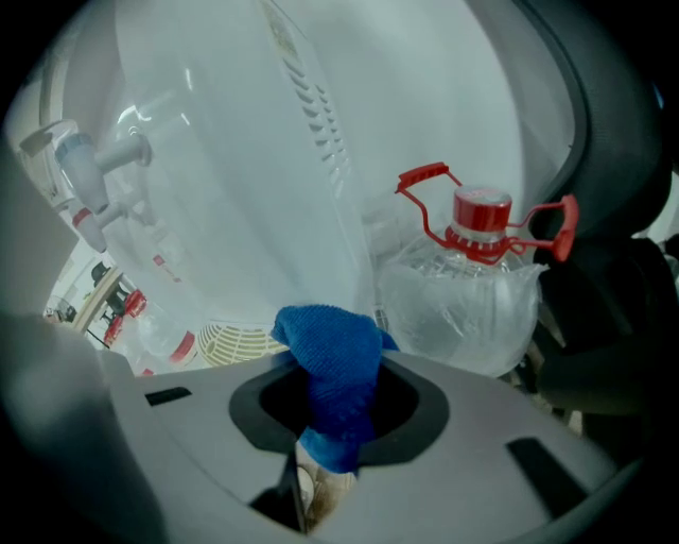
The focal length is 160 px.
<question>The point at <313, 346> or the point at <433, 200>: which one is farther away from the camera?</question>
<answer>the point at <433, 200></answer>
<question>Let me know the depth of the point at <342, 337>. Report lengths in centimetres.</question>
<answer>approximately 7.4 centimetres</answer>
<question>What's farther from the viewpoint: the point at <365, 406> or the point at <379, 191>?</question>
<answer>the point at <379, 191></answer>
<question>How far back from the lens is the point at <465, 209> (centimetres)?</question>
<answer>approximately 13.0 centimetres</answer>
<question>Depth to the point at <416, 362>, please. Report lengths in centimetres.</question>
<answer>approximately 7.2 centimetres</answer>
